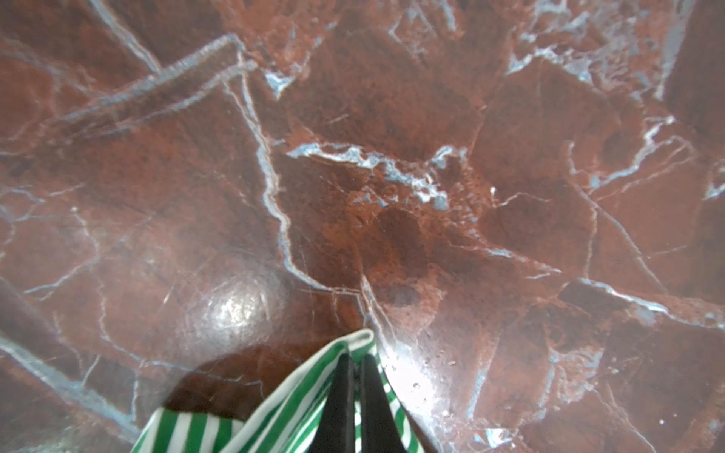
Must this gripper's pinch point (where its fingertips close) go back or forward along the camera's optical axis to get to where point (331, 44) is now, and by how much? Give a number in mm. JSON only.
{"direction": "back", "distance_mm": 18}

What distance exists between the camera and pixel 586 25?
3.14 inches

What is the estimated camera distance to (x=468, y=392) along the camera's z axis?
0.345 ft

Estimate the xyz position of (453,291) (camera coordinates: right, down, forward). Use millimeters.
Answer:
(35, 23, 95)

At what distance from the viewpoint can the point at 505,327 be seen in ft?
0.33

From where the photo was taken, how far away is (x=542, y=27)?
79 mm

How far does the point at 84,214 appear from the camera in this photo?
0.268ft

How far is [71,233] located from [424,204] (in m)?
0.12

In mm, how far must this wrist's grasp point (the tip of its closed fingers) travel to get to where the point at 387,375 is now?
14

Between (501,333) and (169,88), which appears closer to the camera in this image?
(169,88)

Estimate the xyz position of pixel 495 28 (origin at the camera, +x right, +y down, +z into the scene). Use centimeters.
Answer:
(4.1, -5.7, 7.8)

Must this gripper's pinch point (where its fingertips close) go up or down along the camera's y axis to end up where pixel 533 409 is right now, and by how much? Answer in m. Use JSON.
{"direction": "down", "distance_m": 0.023}

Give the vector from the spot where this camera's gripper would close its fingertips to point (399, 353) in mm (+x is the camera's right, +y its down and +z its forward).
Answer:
(16, -4, 5)

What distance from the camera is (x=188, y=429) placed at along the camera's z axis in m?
0.10

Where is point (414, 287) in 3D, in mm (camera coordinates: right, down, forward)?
(19, 22, 94)

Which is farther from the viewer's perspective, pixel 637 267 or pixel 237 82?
pixel 637 267

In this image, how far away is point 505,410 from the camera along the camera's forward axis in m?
0.11

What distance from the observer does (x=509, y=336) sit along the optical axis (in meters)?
0.10

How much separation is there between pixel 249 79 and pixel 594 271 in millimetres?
138

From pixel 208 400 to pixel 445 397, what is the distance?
0.09 metres

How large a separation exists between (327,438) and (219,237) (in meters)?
0.06

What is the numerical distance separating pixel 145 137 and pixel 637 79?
0.16 metres

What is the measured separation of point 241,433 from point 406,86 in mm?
131

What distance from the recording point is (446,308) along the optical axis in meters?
0.10
